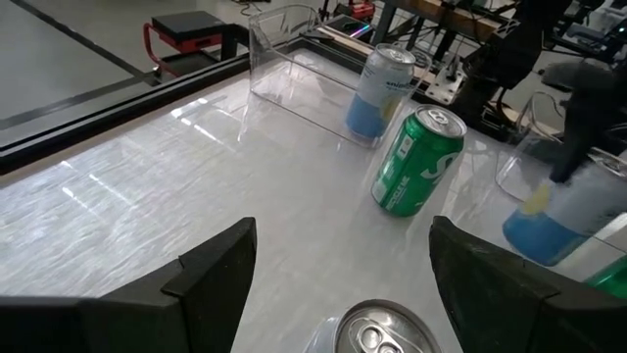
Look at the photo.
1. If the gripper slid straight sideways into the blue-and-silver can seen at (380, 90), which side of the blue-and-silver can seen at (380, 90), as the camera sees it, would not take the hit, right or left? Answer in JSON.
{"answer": "right"}
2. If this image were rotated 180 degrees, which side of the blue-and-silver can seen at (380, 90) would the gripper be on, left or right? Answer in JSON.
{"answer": "right"}
